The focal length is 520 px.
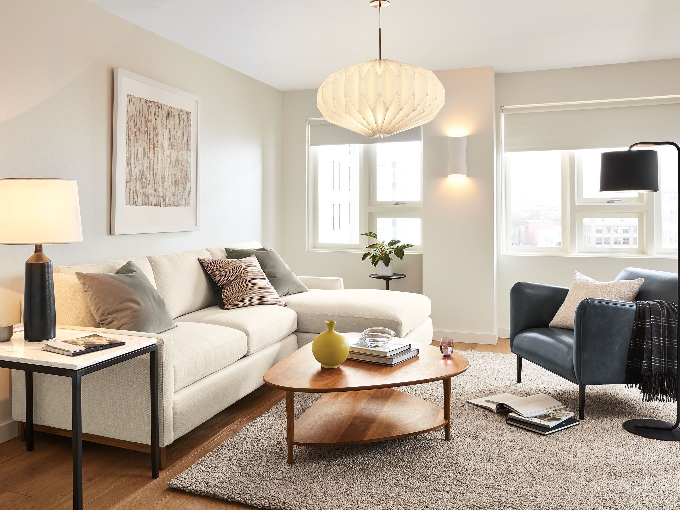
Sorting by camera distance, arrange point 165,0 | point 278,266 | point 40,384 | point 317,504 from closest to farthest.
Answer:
point 317,504 → point 40,384 → point 165,0 → point 278,266

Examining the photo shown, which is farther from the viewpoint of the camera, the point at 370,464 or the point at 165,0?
the point at 165,0

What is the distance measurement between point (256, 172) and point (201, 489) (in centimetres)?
343

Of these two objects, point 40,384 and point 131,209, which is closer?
point 40,384

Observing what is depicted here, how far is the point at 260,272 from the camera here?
394cm

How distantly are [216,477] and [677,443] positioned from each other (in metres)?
2.22

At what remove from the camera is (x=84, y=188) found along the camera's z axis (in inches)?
125

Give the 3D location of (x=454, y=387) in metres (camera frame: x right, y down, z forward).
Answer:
(0.75, 0.88, 3.42)

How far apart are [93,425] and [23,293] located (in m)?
0.72

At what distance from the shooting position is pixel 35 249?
2227mm

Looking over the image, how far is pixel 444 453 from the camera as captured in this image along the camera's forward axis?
244 cm

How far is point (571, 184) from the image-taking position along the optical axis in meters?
4.82

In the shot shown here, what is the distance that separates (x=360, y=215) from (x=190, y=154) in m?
1.99

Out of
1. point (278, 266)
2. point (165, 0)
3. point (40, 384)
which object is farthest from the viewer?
point (278, 266)

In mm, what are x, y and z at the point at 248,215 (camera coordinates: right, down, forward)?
(-862, -370, 4955)

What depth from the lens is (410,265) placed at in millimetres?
5194

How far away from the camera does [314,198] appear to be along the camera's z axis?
5573 millimetres

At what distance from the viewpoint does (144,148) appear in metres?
3.61

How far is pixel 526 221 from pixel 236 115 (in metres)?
2.90

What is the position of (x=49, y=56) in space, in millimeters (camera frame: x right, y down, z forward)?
(-1610, -1101, 2915)

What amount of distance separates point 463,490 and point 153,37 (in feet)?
11.4

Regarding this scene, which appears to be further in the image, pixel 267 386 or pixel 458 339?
pixel 458 339

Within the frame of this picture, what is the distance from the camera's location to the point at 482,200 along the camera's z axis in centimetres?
469
